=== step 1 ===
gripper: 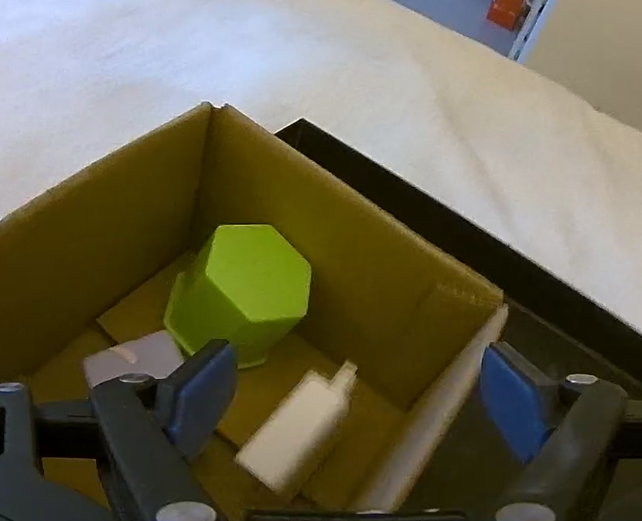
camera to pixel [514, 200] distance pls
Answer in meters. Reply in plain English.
0.444 m.
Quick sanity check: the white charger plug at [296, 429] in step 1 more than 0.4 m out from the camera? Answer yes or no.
no
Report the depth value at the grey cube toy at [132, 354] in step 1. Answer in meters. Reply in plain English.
Roughly 0.205 m.
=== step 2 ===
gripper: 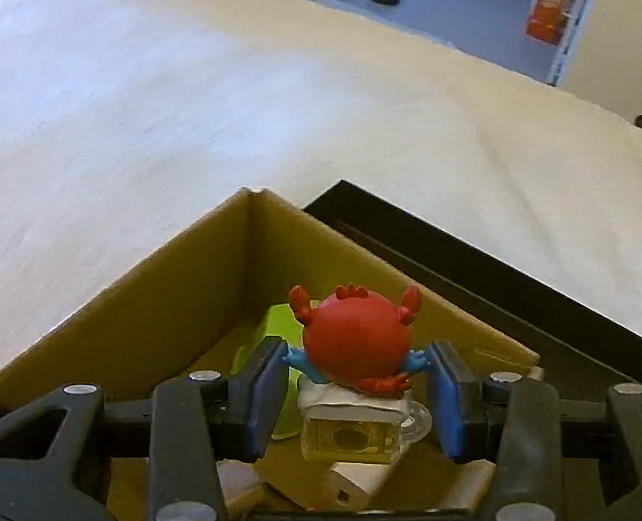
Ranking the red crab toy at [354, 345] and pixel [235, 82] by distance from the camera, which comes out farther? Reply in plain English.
Pixel [235, 82] is farther.
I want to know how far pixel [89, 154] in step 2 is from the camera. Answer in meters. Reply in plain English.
Pixel [89, 154] in step 2 sits about 0.423 m away.
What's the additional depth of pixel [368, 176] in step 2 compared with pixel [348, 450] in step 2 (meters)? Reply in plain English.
It's 0.318 m farther away.
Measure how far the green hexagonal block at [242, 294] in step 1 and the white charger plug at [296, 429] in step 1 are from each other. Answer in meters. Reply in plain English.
Straight line: 0.056 m.
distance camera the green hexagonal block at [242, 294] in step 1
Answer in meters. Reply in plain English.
0.225 m or so.
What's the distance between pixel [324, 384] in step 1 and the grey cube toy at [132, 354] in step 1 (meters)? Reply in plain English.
approx 0.077 m
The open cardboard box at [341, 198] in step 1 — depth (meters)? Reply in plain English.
Roughly 0.228 m.
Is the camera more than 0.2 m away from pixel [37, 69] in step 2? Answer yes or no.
yes
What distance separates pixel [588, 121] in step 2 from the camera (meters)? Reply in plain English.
About 0.589 m from the camera.
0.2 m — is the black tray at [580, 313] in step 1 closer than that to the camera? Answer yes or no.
no
